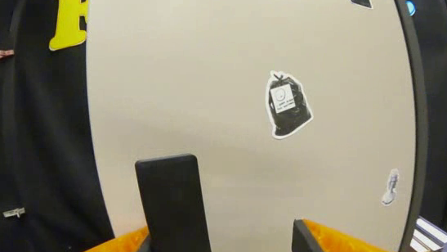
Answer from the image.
From the camera's point of view, how much farther is the point at 29,84 than the point at 321,240? [cm] Tell me briefly. Looks like 72.4 centimetres.
camera to the point at 66,120 distance pls
[cm] Tell me briefly. Somewhere near 82.3 centimetres.
Less than 200 centimetres between the lens and the point at 29,103? Return a boolean. True
Report the depth value at the point at 79,41. [cm] Answer in a sentence. The point at 79,41 sits about 83.1 centimetres away.
How far from the camera would you say the point at 432,127 is? [cm] Tell me briefly. Somewhere near 78.8 centimetres.
What depth does the camera see the point at 45,218 at? [cm] Answer in a sentence. It's 81.9 centimetres away.
What's the as-the-crow-flies distance from the point at 45,218 to the point at 29,103? [cm] Tell me briefly. 51.4 centimetres
